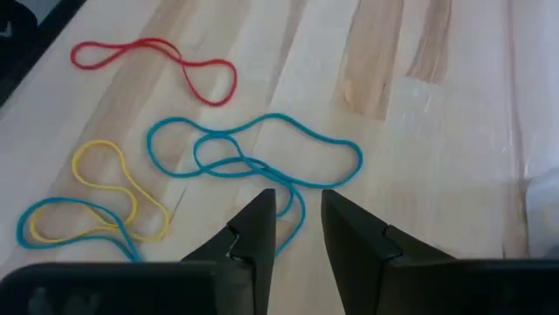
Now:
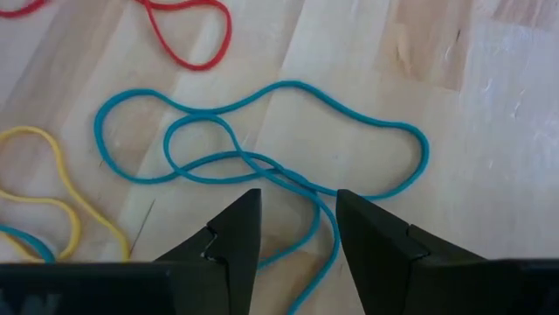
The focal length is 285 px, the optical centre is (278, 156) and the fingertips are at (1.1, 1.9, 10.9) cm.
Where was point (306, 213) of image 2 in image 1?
[284, 196]
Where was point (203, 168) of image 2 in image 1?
[219, 167]
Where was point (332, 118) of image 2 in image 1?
[302, 137]
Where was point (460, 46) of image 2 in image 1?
[385, 93]
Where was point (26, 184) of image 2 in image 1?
[101, 177]
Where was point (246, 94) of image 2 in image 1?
[246, 121]
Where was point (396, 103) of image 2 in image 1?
[343, 128]
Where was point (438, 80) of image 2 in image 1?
[371, 114]
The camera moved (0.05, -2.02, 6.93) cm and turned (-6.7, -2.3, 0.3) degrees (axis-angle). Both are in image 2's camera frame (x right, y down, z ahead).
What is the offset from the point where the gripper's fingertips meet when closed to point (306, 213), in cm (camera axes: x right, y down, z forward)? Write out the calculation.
Match in image 1: (284, 196)
Lens distortion: small
Corrected for the turn = (284, 196) rotated by (6.7, 2.3, -0.3) degrees = (295, 162)
Disparity in y = 162 - 213 = -51 px
Pixels from centre = 162 - 156 = 6 px
Depth = (focal length * move down - pixels from centre * move ahead) / disparity = (285 * (-2.02) - 6 * 6.93) / (-51) = (-575.7 - 41.58) / (-51) = -617.28 / (-51) = 12.1 cm
Right of the camera = (x - centre x) * depth / focal length = (306 - 278) * 12.1 / 285 = 1.2 cm
Down from the camera = (y - centre y) * depth / focal length = (213 - 156) * 12.1 / 285 = 2.4 cm
Offset = (right, down, depth) - fingertips = (1.2, 2.4, 12.1) - (1.1, 1.9, 10.9) = (0.1, 0.5, 1.2) cm
Would the fingertips close on that exact spot? maybe
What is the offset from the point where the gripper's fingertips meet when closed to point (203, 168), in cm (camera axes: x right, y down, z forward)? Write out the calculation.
Match in image 1: (219, 167)
Lens distortion: small
Corrected for the turn = (219, 167) rotated by (6.7, 2.3, -0.3) degrees = (231, 134)
Disparity in y = 134 - 168 = -34 px
Pixels from centre = 134 - 156 = -22 px
Depth = (focal length * move down - pixels from centre * move ahead) / disparity = (285 * (-2.02) - (-22) * 6.93) / (-34) = (-575.7 - (-152.46)) / (-34) = -423.24 / (-34) = 12.4 cm
Right of the camera = (x - centre x) * depth / focal length = (203 - 278) * 12.4 / 285 = -3.3 cm
Down from the camera = (y - centre y) * depth / focal length = (168 - 156) * 12.4 / 285 = 0.5 cm
Offset = (right, down, depth) - fingertips = (-3.3, 0.5, 12.4) - (1.1, 1.9, 10.9) = (-4.4, -1.4, 1.5) cm
Would the fingertips close on that exact spot? no
